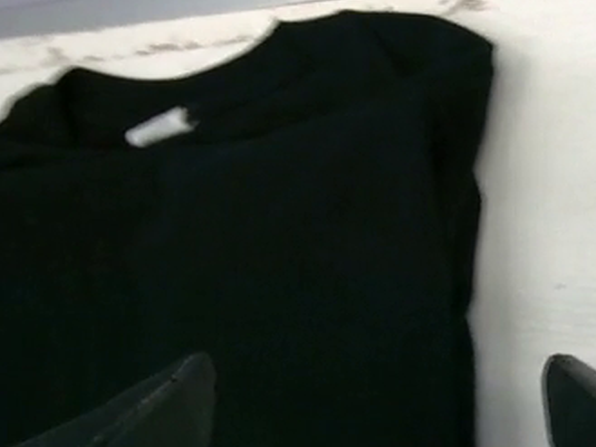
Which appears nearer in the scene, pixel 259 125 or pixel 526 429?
pixel 526 429

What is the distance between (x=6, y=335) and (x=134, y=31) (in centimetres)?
16.9

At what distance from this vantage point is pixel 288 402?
290mm

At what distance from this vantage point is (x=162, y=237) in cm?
34.1

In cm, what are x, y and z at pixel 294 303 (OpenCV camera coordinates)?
(-0.1, 3.3, 29.8)

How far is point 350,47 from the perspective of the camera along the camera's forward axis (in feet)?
1.012

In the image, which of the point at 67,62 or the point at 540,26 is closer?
the point at 540,26

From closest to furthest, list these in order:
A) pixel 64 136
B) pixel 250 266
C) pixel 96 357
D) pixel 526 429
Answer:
pixel 526 429
pixel 250 266
pixel 96 357
pixel 64 136

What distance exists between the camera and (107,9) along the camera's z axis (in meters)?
0.401

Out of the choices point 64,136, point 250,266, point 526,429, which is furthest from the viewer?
point 64,136

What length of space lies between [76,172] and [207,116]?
80 mm

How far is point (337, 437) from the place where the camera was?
10.85 inches

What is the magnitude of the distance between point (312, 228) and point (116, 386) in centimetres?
12.3

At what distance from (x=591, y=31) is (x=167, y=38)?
20.6cm

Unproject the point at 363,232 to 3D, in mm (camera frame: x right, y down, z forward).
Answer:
(27, 4, 288)

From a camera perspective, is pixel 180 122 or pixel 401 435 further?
pixel 180 122

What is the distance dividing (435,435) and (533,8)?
172mm

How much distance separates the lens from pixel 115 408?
0.113m

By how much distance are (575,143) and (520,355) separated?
3.27 inches

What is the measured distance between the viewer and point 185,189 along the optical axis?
33.9 centimetres

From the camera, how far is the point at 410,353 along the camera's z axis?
0.268m

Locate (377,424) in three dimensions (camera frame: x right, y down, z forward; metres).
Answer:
(0.031, 0.078, 0.269)

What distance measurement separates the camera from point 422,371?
10.41 inches
